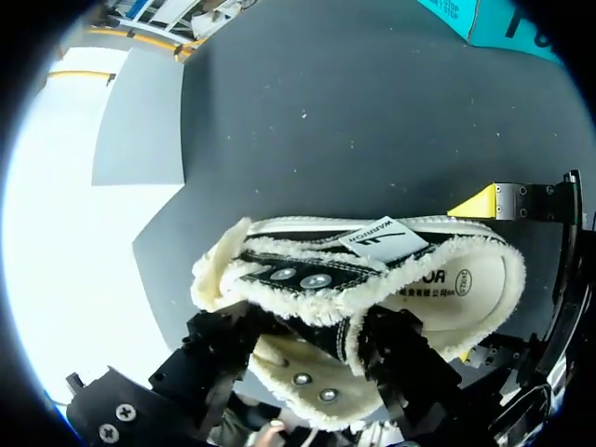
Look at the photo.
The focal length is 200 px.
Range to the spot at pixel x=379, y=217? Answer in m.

0.137 m from the camera.

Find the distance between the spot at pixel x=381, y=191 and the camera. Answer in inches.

5.3 in or so.

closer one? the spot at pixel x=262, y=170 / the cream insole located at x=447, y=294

I'd say the cream insole located at x=447, y=294.

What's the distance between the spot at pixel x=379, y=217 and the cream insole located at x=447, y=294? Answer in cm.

Looks like 7.4 cm.

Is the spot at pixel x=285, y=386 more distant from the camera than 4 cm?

yes

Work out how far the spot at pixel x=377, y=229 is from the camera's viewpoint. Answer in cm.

I'd say 10.4 cm.

